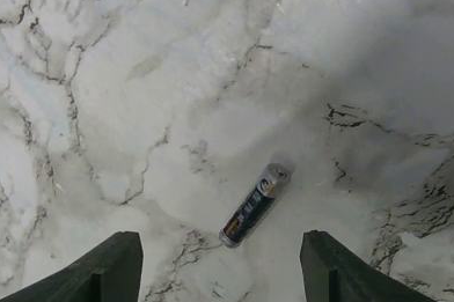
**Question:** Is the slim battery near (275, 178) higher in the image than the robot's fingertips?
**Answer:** Yes.

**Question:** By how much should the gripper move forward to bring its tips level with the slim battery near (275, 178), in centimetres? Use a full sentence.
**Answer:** Along where the gripper points, the separation between its tips and the slim battery near (275, 178) is 2.8 cm.

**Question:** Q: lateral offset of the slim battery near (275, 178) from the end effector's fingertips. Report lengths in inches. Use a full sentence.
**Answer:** The left/right displacement of the slim battery near (275, 178) relative to the tool tip is 0.7 in right.

